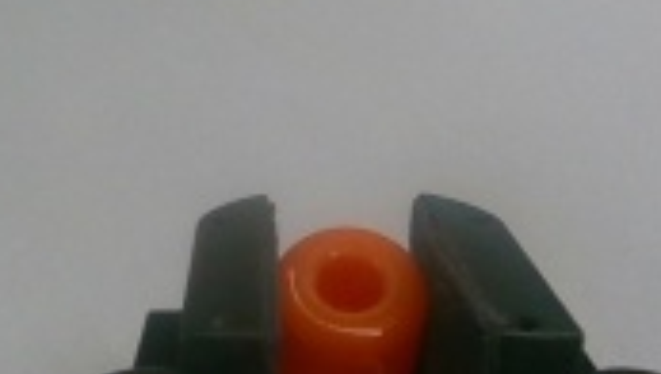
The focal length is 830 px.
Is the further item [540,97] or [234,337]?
[540,97]

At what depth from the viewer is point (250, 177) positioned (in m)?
0.190

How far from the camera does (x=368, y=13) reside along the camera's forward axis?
240 mm

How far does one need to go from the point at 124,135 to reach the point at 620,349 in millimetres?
120

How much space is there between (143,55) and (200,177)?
0.168ft

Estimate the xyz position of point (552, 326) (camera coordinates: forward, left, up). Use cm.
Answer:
(7.2, -1.9, -1.2)

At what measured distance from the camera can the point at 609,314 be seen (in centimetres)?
16.5

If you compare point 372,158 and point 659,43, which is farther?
point 659,43

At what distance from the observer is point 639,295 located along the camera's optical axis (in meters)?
0.169

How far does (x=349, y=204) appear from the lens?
185mm

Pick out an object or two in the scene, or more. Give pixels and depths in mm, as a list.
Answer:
- orange knob-shaped stamp (349, 311): 84 mm

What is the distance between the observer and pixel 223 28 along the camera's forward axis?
0.232 metres

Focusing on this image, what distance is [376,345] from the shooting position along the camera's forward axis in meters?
0.082

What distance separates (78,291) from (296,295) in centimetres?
9.5

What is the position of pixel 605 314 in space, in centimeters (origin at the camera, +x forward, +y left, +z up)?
(16.5, -5.3, -2.5)

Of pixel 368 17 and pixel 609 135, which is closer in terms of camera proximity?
pixel 609 135

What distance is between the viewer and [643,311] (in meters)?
0.166

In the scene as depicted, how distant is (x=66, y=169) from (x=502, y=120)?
0.105m
